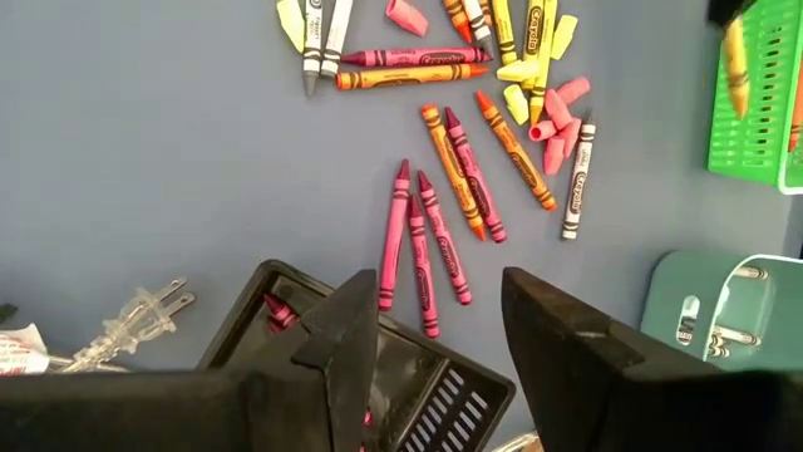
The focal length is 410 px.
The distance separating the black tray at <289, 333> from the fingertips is 4.8 centimetres.
